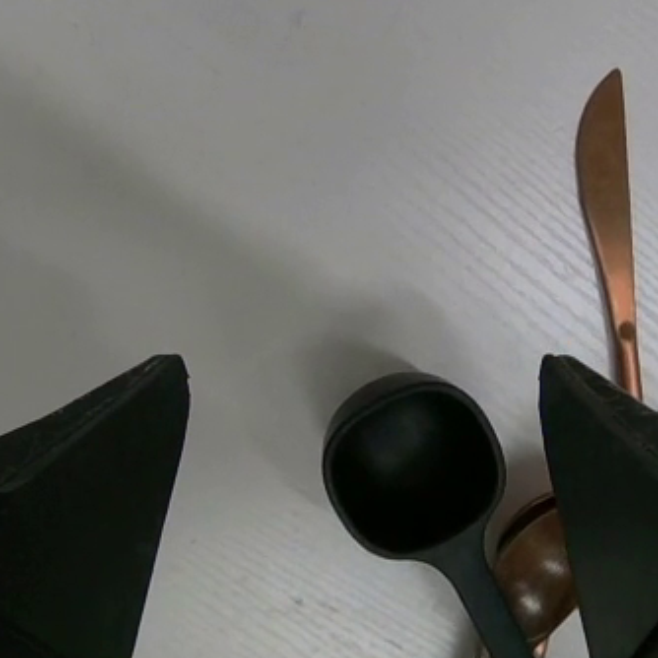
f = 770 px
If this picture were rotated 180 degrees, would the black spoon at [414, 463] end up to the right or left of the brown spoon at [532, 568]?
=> Right.
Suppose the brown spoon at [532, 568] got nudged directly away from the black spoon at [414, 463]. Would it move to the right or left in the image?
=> Right.
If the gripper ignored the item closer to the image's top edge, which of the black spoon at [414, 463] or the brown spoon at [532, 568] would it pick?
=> The brown spoon.
